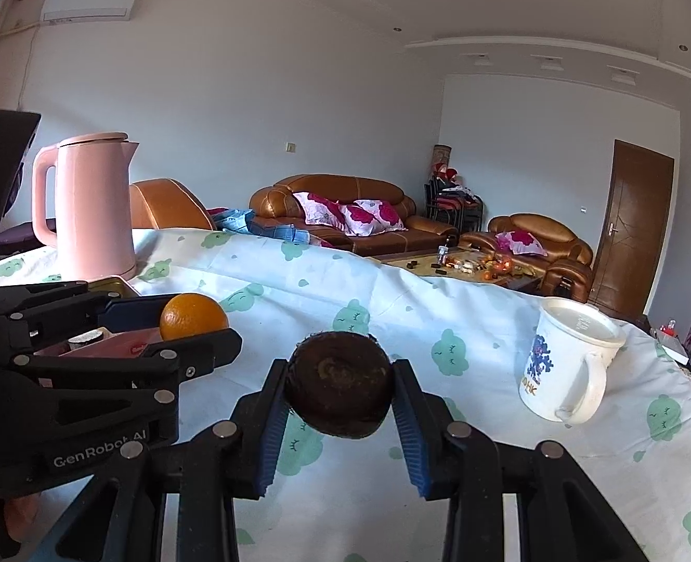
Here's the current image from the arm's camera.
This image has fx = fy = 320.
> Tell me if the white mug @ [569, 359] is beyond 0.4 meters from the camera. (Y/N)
N
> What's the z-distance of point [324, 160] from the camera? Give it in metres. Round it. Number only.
3.2
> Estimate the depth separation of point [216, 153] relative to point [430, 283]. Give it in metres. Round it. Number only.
2.0
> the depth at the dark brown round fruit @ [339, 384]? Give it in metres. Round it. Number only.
0.1
